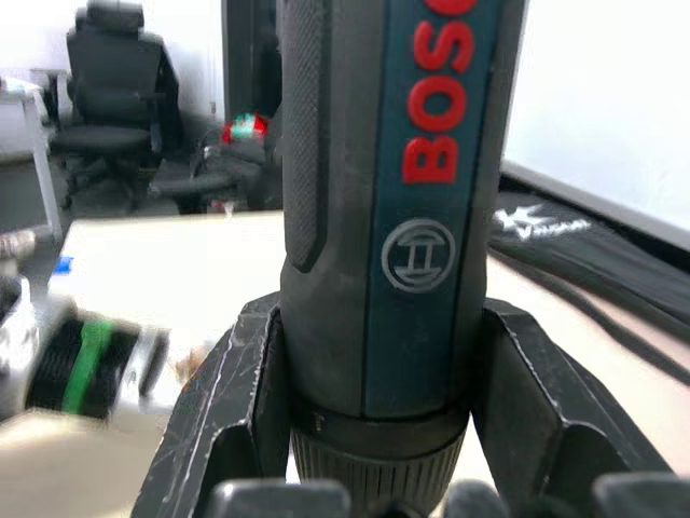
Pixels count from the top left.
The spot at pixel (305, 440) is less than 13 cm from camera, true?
yes
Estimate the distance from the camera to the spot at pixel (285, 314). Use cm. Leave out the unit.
7
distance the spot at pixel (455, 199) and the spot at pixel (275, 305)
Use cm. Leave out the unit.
4
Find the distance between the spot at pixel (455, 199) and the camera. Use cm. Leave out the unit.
6
